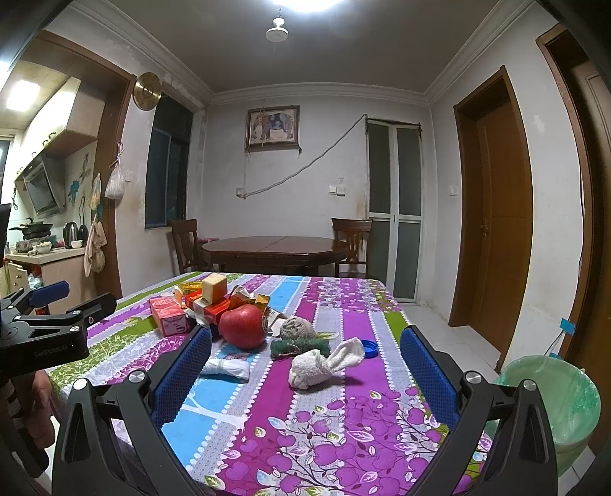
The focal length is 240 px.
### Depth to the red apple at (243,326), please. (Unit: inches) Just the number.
13.0

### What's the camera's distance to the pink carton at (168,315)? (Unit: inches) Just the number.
14.4

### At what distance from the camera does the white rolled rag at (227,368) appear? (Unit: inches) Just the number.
10.4

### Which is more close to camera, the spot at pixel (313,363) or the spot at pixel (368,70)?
spot at pixel (313,363)

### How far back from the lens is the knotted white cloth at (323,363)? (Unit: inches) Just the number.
10.3

